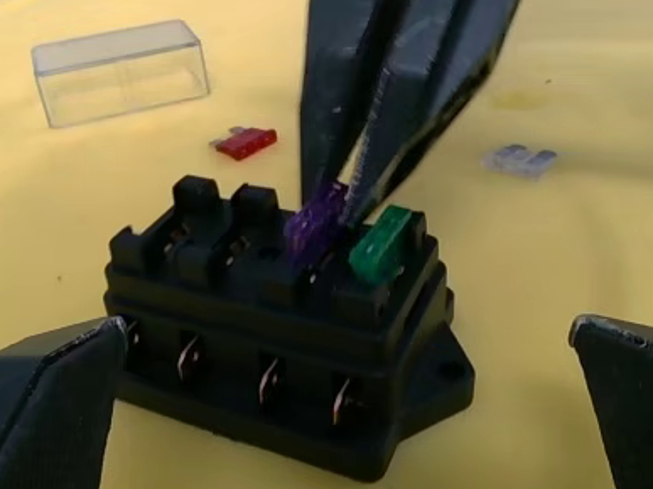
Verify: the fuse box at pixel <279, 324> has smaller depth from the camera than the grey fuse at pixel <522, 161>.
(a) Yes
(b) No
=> a
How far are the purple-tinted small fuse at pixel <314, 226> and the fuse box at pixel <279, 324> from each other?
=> 2.0 cm.
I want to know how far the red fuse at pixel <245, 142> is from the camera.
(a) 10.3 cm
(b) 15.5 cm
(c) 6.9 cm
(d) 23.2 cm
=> d
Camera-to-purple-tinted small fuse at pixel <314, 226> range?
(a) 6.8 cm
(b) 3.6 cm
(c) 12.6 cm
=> c
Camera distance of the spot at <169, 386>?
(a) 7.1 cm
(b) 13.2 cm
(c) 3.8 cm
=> b
